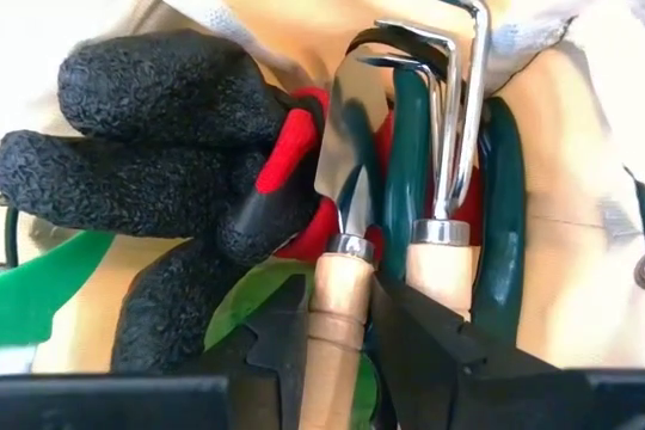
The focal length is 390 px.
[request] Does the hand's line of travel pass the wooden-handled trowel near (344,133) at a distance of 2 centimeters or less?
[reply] nope
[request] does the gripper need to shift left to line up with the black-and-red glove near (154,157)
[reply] yep
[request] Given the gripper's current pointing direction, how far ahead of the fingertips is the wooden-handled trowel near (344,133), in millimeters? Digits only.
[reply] 10
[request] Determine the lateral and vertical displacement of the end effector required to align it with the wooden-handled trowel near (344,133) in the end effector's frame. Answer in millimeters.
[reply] right 2; up 41
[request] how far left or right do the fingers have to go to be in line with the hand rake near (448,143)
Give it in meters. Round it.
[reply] right 0.03
